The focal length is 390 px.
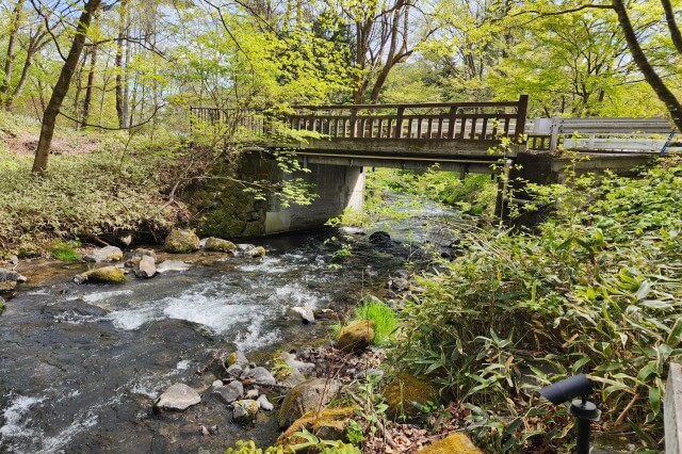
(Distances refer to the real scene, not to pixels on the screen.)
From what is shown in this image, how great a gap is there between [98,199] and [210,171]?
3.87 metres

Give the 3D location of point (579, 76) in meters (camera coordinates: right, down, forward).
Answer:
(7.30, -4.62, 11.98)

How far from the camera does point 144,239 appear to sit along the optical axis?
1148cm

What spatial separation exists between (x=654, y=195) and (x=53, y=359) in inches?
331

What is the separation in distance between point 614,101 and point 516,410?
1267cm

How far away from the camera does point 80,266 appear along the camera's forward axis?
352 inches

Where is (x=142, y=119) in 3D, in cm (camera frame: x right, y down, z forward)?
(-880, -474, 1733)

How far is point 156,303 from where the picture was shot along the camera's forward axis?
7543 mm

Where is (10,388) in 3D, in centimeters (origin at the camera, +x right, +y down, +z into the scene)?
(-395, 193, 467)

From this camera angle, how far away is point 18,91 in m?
16.4

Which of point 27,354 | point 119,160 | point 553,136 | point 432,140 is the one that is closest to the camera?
point 27,354

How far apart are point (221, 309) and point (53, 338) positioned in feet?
8.56

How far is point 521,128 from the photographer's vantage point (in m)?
8.48

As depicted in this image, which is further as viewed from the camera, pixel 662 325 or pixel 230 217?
pixel 230 217

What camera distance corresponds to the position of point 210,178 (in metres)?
13.6

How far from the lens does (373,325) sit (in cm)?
602

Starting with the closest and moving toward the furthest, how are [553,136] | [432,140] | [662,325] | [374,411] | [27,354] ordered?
[662,325] < [374,411] < [27,354] < [553,136] < [432,140]

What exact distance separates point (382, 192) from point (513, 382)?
14007mm

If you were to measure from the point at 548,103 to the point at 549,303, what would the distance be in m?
12.9

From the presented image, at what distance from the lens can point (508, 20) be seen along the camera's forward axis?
360 inches

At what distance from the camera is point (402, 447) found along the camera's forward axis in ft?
9.71

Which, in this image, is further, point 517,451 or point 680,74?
point 680,74

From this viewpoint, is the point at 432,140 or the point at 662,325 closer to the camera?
the point at 662,325
